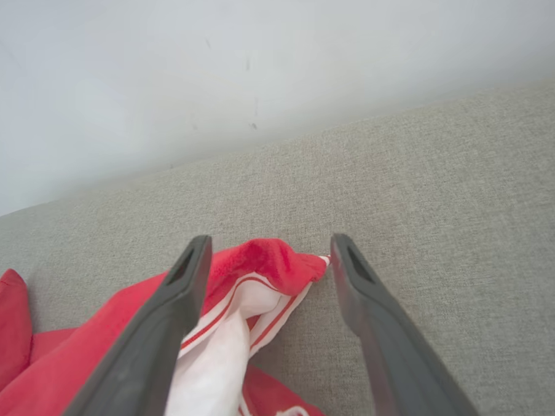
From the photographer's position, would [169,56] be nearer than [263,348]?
No

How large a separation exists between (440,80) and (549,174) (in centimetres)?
25.4

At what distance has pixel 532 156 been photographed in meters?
0.199

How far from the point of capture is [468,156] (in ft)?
0.708

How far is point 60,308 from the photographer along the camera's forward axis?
0.257 m

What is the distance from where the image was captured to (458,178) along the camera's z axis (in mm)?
207

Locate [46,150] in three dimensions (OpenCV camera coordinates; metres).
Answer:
(-0.387, -0.097, 0.499)

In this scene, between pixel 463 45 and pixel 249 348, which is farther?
pixel 463 45

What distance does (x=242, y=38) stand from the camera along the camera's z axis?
349 mm

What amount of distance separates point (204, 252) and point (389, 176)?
173 mm

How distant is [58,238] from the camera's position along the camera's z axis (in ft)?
1.059

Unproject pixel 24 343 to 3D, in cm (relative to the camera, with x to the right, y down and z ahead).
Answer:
(-20.0, 10.7, 23.1)

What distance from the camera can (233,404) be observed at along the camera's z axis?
0.413ft

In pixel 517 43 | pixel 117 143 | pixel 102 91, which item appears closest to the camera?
pixel 517 43

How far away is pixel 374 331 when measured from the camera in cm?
7.0

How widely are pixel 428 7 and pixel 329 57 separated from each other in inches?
4.55

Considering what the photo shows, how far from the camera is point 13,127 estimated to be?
17.94 inches

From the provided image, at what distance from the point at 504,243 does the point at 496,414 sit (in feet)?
0.295

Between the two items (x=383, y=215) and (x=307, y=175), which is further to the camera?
(x=307, y=175)

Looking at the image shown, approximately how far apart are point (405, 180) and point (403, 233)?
0.148 ft

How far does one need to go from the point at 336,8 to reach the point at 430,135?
0.606ft

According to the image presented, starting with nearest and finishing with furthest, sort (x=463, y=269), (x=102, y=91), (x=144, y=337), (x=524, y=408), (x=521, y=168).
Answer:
(x=144, y=337) < (x=524, y=408) < (x=463, y=269) < (x=521, y=168) < (x=102, y=91)

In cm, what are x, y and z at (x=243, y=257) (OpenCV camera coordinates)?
(-1.7, 2.4, 15.0)
